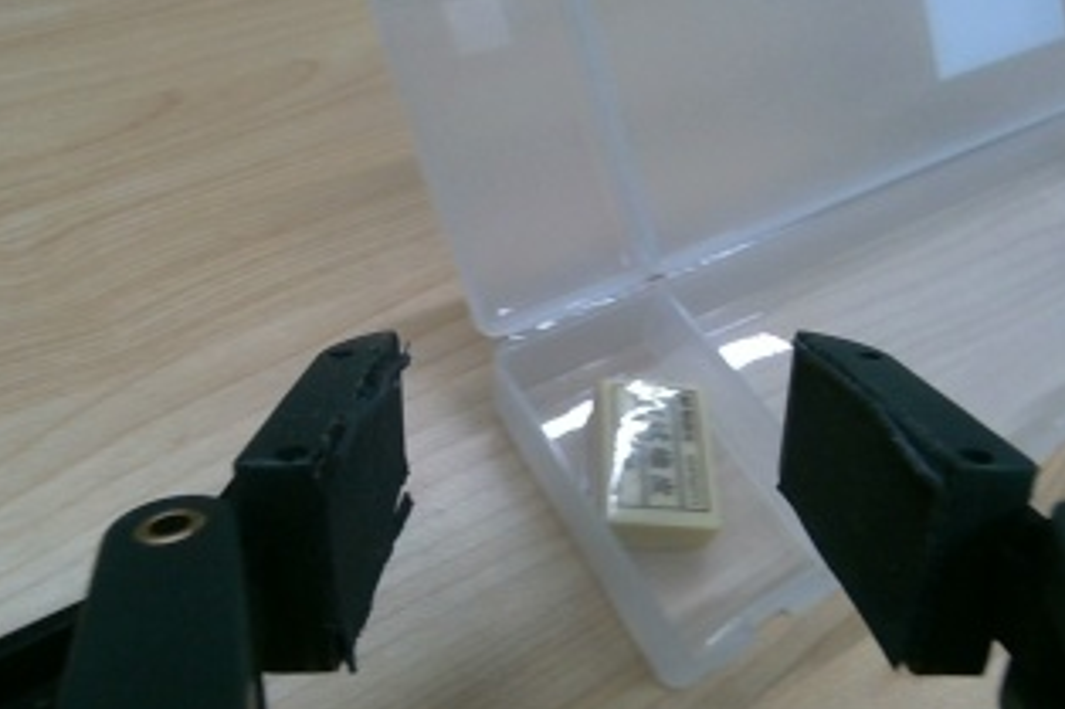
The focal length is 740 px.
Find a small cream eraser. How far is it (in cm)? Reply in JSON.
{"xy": [663, 456], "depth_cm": 14.5}
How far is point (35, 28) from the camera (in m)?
0.231
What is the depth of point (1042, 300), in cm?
19.4
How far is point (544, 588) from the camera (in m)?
0.141
